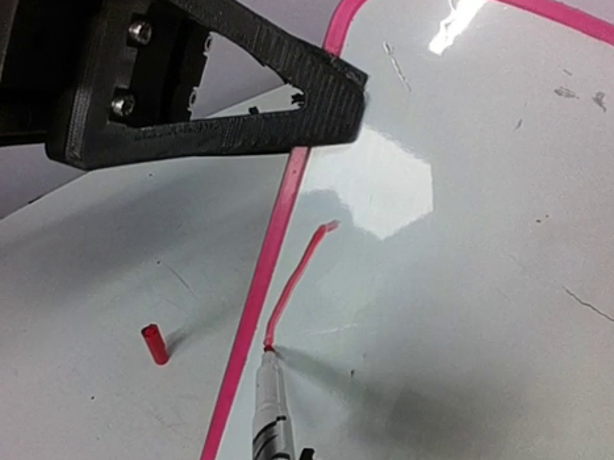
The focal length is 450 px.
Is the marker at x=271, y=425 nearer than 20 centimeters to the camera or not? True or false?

True.

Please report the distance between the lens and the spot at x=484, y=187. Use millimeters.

116 millimeters.

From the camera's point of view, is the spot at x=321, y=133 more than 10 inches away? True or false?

False.

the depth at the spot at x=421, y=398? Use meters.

0.129 meters.

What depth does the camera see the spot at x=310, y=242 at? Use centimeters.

13.3 centimeters.

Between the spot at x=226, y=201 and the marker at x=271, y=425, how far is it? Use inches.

14.5 inches.

